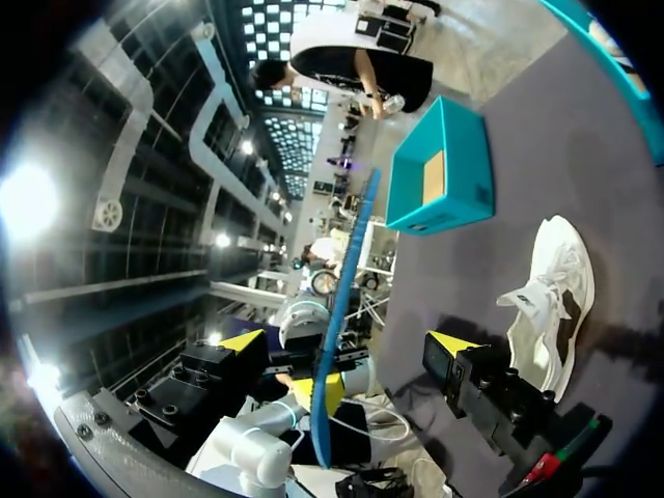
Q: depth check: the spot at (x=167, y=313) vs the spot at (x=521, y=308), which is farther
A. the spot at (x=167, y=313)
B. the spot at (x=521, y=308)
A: A
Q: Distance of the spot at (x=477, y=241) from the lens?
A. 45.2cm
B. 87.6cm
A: A
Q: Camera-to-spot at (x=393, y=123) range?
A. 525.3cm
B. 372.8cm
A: B
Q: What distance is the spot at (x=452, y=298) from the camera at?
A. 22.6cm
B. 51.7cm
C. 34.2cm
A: B
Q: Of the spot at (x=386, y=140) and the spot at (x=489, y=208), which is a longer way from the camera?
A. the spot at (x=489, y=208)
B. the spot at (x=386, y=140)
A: B
